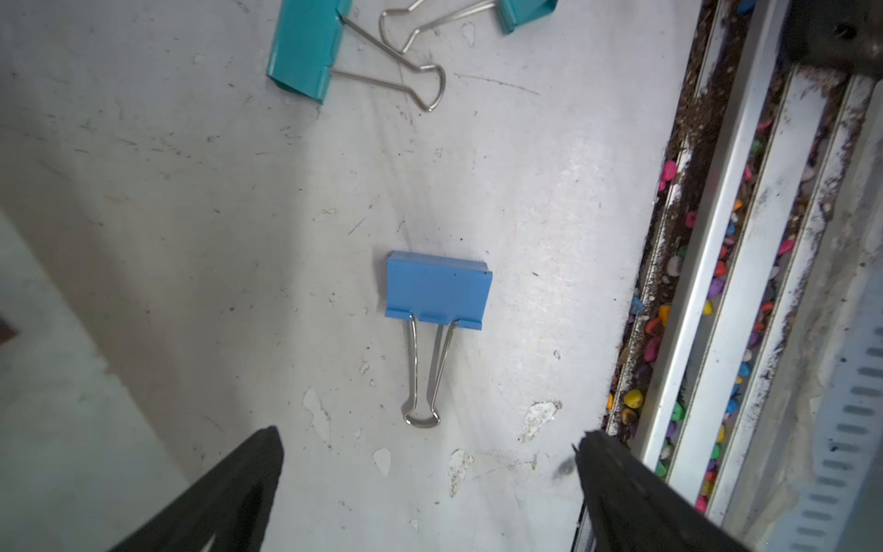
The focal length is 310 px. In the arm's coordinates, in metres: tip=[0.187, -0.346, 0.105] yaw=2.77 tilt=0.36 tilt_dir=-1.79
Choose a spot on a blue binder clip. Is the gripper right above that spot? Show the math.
Blue binder clip: pixel (436, 292)
Going straight down, the gripper lands at: (442, 348)
Error right in the image ≈ -0.003 m
Error up in the image ≈ 0.034 m
Image right, in the arm's axes = (cos(yaw), sin(yaw)) = (cos(2.77), sin(2.77)) = (-0.932, 0.363)
Image up, in the arm's axes = (-sin(yaw), cos(yaw)) = (-0.363, -0.932)
Move = error right × image right + error up × image up = -0.003 × (-0.932, 0.363) + 0.034 × (-0.363, -0.932) = (-0.010, -0.033) m
Target = tip + move = (0.187, -0.346) + (-0.010, -0.033) = (0.177, -0.379) m
Length of the move = √((-0.010)² + (-0.033)²) = 0.034 m
Lined up (within 0.02 m)? 0.034 ≥ 0.02, so no
